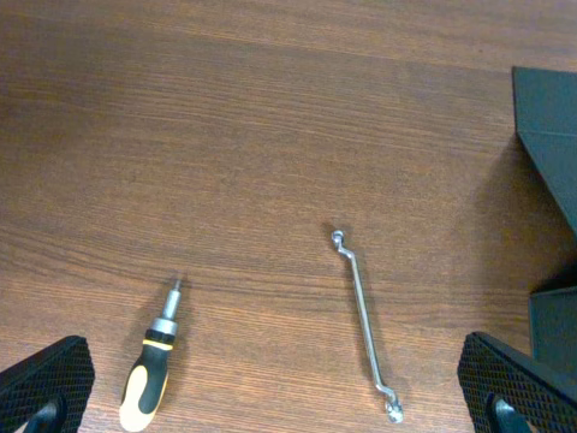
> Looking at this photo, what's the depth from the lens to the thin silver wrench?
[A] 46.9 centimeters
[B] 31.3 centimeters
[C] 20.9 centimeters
[B]
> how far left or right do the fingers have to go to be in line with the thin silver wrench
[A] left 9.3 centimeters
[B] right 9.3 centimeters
[B]
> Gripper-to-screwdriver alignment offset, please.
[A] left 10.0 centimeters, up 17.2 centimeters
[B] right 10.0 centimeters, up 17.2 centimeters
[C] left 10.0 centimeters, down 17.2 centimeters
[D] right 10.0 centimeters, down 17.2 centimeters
[C]
